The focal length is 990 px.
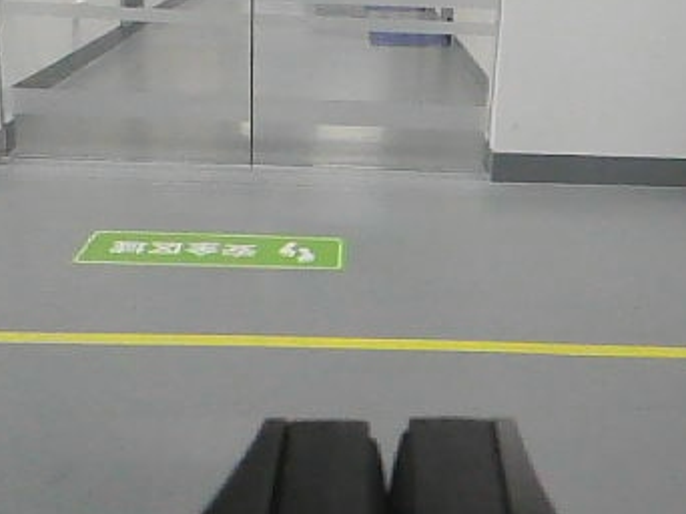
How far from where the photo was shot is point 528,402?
6.879 ft

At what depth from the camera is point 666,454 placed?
75.53 inches

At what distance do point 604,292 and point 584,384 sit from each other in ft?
1.853

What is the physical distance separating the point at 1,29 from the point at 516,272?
6.934 ft

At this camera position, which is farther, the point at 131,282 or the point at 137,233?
the point at 137,233

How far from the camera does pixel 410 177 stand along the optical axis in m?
3.681

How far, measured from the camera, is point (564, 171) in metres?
3.690

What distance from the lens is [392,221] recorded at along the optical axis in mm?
3191

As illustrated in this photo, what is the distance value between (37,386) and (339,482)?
211.0cm

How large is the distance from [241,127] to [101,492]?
2135 millimetres

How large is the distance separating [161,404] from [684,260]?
66.53 inches

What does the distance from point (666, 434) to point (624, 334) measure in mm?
479

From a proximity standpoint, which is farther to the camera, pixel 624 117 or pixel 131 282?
pixel 624 117

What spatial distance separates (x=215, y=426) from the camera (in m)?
1.970

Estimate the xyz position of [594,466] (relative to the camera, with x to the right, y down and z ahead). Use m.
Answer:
(0.479, 0.396, 1.874)

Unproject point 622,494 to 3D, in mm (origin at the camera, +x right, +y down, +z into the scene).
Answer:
(507, 428, 1790)

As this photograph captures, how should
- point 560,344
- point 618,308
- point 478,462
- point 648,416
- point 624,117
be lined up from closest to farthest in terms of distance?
point 478,462 → point 648,416 → point 560,344 → point 618,308 → point 624,117

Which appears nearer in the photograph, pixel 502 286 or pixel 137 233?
pixel 502 286

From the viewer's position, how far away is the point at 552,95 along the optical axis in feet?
11.825

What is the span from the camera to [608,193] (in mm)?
3565

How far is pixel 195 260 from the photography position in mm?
2829

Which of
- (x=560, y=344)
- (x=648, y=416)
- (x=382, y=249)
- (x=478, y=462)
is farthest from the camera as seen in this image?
(x=382, y=249)

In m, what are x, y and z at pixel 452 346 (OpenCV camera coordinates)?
(0.264, 0.213, 2.344)
